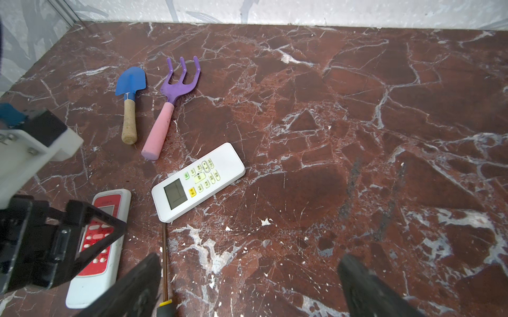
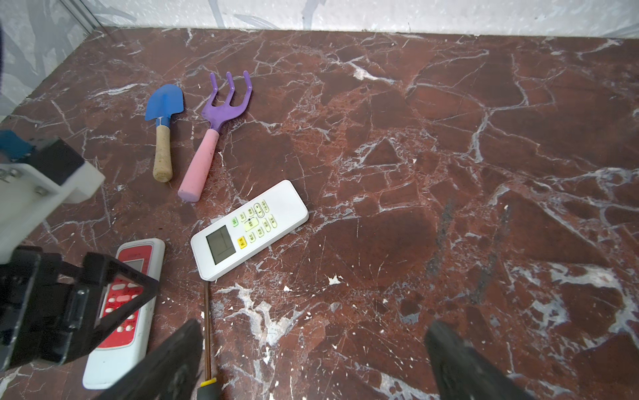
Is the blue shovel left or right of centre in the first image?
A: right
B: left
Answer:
B: left
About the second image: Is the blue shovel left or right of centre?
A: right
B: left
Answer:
B: left
